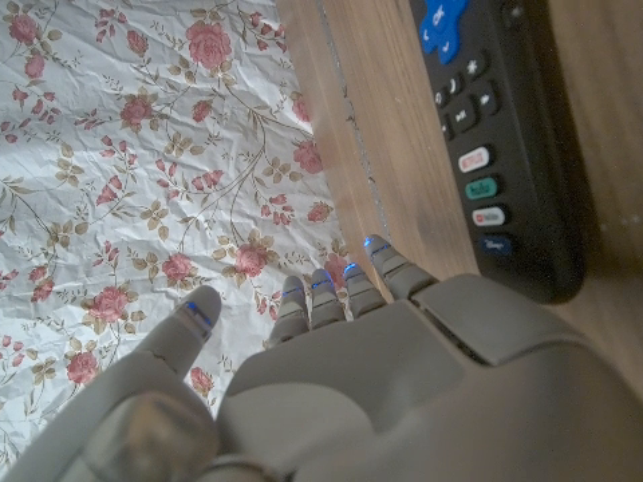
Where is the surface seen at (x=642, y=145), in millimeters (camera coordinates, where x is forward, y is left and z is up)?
(76, -80, 22)

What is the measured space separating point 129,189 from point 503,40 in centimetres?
58.2

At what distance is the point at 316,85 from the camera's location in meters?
0.413

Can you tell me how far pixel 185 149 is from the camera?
53.2 cm

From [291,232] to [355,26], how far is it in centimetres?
33.8

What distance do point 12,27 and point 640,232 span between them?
2.803ft

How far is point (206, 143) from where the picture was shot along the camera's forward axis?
1.759ft

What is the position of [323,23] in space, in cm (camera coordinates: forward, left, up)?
(30.7, -0.2, 20.2)

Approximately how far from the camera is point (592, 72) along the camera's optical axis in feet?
0.271

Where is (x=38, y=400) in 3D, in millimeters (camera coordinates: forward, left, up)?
(464, 451, -234)

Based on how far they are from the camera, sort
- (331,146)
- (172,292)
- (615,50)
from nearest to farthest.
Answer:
(615,50) < (331,146) < (172,292)

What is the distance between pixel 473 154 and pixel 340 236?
0.440 m

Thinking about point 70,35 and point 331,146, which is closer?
point 331,146

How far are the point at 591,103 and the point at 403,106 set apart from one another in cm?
11.6

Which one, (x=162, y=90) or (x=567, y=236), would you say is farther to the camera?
(x=162, y=90)

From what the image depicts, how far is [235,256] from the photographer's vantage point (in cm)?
51.0

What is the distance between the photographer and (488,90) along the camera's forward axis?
0.093m

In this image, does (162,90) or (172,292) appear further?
(162,90)

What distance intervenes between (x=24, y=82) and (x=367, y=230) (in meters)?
0.663

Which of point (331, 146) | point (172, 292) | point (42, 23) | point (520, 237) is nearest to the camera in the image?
point (520, 237)

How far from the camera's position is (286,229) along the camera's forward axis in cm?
52.9

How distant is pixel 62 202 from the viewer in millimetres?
515

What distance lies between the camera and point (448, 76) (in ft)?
0.361
